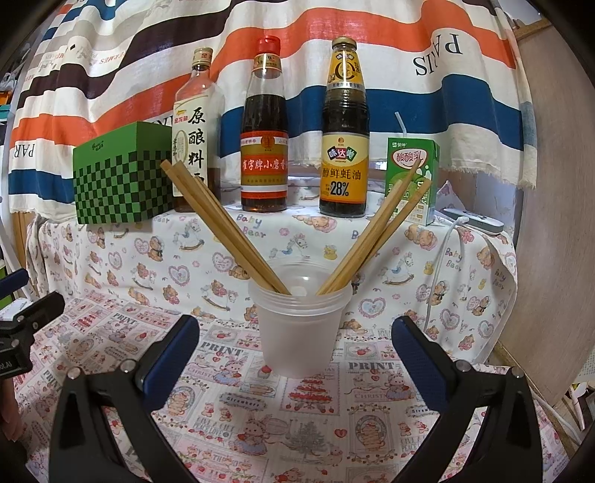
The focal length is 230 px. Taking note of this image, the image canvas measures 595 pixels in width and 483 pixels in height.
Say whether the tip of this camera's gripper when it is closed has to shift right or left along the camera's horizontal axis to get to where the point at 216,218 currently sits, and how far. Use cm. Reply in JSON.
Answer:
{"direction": "left", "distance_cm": 6.2}

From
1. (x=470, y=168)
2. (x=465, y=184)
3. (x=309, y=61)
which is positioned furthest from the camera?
(x=465, y=184)

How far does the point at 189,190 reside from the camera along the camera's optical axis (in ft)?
0.50

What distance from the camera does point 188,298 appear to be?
0.29 metres

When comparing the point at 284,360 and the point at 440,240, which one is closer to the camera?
the point at 284,360

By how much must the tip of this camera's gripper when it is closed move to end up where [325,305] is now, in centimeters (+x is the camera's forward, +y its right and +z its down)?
(4.4, 2.2, 0.6)

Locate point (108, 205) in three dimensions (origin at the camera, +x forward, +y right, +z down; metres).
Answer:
(0.233, -0.261, -0.064)

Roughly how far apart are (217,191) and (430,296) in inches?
12.74

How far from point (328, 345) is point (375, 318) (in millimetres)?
107

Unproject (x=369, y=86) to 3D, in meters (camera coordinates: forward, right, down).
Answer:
(0.239, 0.101, -0.225)

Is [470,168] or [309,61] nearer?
[470,168]

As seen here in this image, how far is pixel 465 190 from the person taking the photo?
30.4cm

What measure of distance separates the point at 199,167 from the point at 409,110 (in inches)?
11.68

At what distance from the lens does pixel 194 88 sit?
0.745ft

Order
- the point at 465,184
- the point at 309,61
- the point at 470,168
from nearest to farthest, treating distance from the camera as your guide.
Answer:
the point at 470,168, the point at 309,61, the point at 465,184

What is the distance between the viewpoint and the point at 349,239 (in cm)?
24.5

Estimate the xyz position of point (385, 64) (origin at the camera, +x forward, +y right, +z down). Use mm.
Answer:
(221, 126, -262)

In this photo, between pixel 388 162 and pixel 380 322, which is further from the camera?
pixel 380 322

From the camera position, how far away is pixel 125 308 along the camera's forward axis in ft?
0.94

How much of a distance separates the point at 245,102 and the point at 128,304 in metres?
0.36

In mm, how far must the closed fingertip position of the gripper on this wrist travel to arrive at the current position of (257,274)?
73

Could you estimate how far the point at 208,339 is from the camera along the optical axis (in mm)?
255

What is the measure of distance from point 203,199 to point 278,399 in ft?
0.61

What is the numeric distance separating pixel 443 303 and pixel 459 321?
1.49 inches

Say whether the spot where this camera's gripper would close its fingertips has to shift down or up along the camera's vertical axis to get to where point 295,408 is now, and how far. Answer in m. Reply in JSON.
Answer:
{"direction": "down", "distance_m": 0.104}

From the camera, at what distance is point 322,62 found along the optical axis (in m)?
0.22

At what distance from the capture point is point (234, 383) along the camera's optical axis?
7.54 inches
